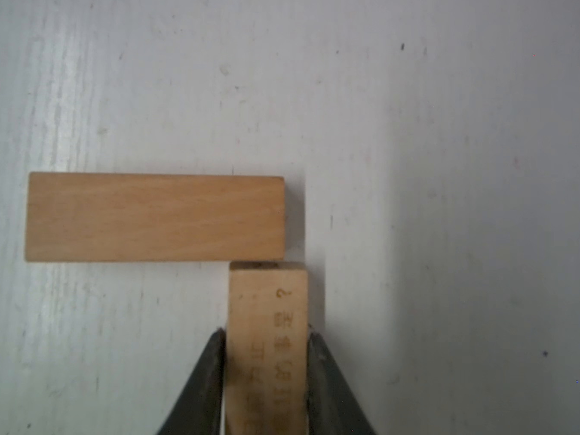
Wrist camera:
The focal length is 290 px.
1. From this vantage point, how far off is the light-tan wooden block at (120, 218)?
8.5cm
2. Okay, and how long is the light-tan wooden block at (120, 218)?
7.4cm
